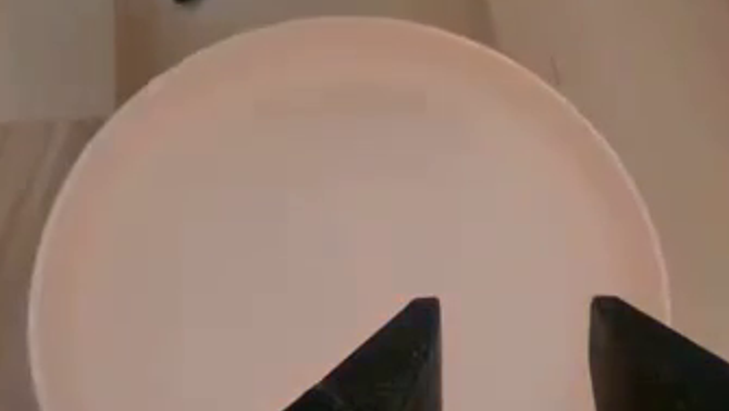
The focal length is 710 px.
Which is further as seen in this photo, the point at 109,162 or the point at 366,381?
the point at 109,162

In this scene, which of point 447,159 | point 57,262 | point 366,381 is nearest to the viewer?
point 366,381

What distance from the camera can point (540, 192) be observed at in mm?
248

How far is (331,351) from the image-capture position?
0.220 meters

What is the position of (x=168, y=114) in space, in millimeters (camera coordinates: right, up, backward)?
(-62, 29, -237)

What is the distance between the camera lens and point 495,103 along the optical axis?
0.830 feet

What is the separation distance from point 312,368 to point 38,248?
8.9cm

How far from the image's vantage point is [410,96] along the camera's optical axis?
0.259 m

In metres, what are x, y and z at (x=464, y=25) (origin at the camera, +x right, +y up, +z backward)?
(0.040, 0.071, -0.276)

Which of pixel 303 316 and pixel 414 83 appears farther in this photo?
pixel 414 83

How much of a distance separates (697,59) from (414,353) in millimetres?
252

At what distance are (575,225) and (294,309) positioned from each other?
0.332ft

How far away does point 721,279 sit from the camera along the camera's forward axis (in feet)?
0.797

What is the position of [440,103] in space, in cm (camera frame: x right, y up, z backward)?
(2.9, 3.7, -25.8)

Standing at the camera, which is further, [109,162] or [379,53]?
[379,53]

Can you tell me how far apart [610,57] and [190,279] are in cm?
18.1

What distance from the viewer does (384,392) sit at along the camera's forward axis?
0.239ft

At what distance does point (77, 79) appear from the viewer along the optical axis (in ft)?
0.817

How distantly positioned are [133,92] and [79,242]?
5.5 cm

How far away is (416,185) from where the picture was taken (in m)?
0.245

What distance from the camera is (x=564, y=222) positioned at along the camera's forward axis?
24.4 cm

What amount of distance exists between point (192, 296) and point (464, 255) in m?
0.087

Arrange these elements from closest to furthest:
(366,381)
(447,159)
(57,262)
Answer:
1. (366,381)
2. (57,262)
3. (447,159)
